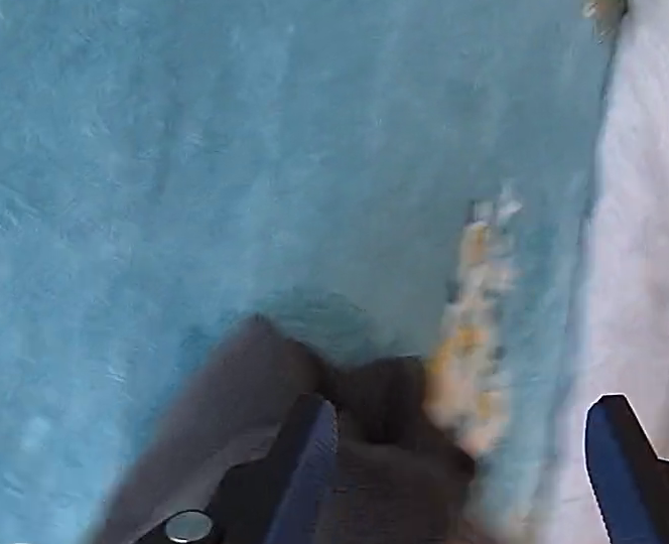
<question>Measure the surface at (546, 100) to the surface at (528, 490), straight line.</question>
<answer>38.3 cm</answer>
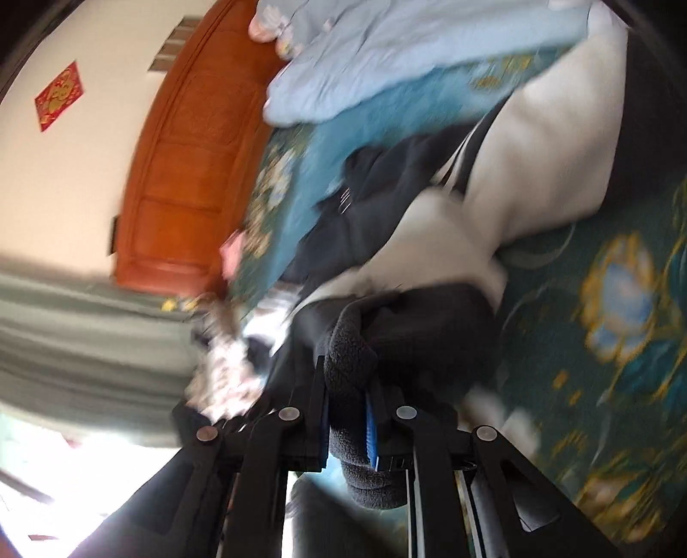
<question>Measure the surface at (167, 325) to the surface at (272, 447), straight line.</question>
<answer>143.7 cm</answer>
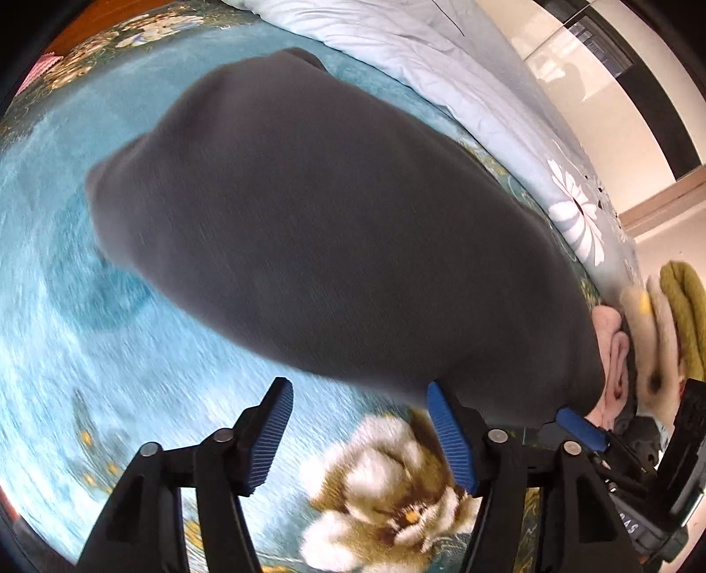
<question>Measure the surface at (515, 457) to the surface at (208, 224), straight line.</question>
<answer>15.8 cm</answer>
